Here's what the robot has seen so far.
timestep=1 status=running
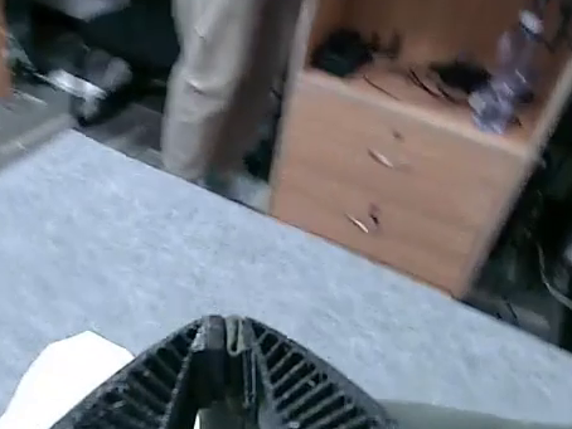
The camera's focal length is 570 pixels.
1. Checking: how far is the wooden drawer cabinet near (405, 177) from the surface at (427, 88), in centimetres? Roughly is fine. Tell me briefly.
It's about 19 centimeters.
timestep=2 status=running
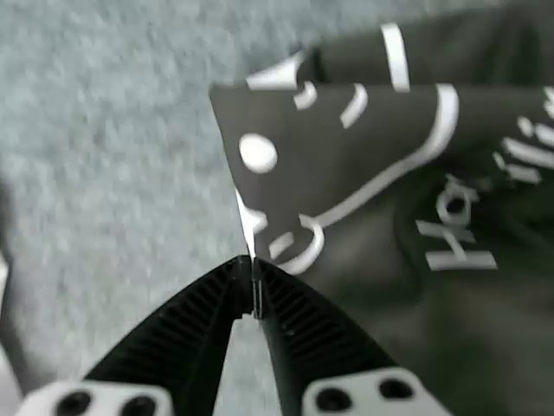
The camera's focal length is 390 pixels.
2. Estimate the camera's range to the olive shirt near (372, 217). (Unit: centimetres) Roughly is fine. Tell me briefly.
The camera is 15 centimeters from the olive shirt near (372, 217).
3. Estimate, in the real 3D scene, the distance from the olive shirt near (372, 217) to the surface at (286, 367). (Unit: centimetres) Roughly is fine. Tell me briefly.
8 centimeters or so.
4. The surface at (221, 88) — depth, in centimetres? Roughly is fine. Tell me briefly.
Its depth is about 14 centimeters.
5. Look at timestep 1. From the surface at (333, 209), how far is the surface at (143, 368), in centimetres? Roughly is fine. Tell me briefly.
That's roughly 123 centimeters.
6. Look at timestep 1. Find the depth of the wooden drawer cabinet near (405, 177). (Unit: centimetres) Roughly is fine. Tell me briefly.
Its depth is about 121 centimeters.
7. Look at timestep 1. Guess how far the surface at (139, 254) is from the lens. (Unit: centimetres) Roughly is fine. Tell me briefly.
The surface at (139, 254) sits about 60 centimeters away.
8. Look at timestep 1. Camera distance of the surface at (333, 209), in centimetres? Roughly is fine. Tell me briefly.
Estimated at 133 centimeters.
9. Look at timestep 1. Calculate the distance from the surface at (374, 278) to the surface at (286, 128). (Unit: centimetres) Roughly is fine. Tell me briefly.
Roughly 71 centimeters.
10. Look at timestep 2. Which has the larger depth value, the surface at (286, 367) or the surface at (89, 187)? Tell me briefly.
Probably the surface at (89, 187).
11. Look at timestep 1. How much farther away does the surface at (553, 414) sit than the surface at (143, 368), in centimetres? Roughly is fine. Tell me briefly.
Around 39 centimeters deeper.
